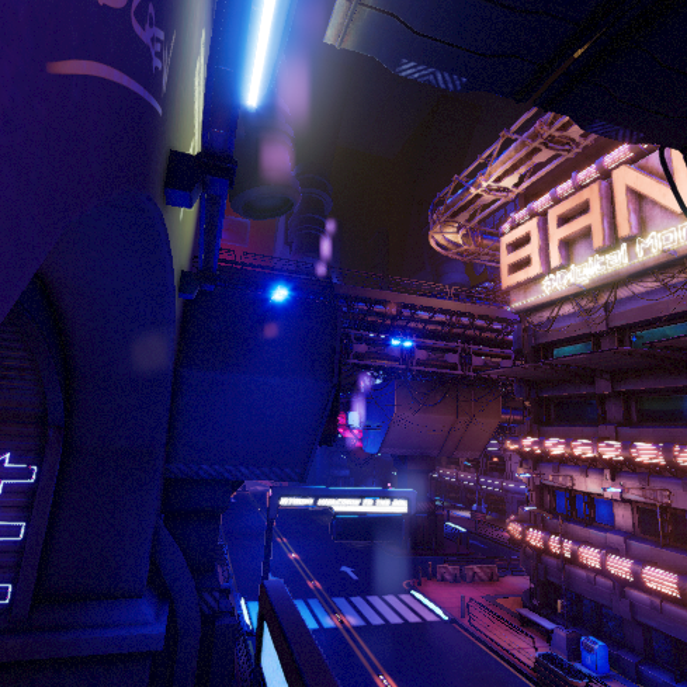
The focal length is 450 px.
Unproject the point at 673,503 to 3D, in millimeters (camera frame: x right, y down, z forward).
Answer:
(13016, 6247, 18281)

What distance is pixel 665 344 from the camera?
49.9ft

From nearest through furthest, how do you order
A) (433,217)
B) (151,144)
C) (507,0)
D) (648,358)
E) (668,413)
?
(151,144), (507,0), (648,358), (668,413), (433,217)

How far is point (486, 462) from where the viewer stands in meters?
58.9

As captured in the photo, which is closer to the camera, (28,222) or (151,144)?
(28,222)

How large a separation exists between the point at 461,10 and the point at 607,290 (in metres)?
18.6

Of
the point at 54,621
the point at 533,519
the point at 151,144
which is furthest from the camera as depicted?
the point at 533,519

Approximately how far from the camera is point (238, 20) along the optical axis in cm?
509

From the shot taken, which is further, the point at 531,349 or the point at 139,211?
the point at 531,349

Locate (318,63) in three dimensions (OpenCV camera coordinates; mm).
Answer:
(-4203, -45993, 70973)

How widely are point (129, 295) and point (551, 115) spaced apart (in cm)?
2069

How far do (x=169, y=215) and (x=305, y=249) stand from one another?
60.1m

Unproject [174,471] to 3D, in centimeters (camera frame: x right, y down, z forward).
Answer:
(-589, 439, 1591)

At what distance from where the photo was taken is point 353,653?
20442mm

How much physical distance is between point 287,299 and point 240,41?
10059 mm

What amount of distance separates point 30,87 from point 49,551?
13.9 m

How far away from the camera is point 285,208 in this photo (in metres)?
17.0

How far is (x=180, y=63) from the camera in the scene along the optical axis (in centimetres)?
548

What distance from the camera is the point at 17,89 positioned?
5.07 feet

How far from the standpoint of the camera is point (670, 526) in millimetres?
18948

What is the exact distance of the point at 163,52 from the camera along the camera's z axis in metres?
4.23

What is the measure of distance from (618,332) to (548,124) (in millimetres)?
10553

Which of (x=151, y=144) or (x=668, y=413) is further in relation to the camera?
(x=668, y=413)
